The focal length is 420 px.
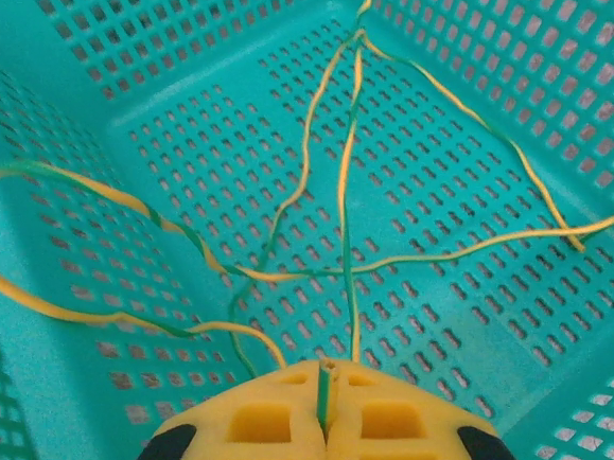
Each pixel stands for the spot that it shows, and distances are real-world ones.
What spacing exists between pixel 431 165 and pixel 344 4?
14.6cm

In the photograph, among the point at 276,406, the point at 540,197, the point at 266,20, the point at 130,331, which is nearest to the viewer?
the point at 276,406

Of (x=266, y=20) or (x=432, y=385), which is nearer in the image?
(x=432, y=385)

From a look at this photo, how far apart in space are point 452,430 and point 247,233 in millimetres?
176

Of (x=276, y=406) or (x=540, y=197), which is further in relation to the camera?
(x=540, y=197)

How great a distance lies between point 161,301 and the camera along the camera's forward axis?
17.8cm

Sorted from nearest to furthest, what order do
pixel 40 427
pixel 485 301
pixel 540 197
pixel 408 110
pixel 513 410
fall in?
pixel 40 427
pixel 513 410
pixel 485 301
pixel 540 197
pixel 408 110

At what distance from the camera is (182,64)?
10.83 inches

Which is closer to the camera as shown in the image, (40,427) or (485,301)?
(40,427)

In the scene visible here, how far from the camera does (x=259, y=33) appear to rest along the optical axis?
0.947ft

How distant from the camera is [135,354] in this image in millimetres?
132

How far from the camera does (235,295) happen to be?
0.21 m

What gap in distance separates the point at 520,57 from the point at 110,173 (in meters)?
0.23

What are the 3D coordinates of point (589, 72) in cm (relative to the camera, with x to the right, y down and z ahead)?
(13.1, -7.3, 18.7)

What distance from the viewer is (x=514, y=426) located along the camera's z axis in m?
0.17

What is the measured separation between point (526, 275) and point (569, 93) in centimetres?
9.2

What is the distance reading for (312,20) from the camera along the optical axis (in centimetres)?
29.7

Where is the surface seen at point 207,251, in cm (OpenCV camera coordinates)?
(-5.2, 1.1, 22.1)

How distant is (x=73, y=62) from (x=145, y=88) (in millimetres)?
43

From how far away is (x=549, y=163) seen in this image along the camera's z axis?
0.728 ft

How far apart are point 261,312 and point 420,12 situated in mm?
202

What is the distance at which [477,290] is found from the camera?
201mm

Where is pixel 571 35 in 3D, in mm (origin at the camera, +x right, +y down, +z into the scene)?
(122, -90, 186)
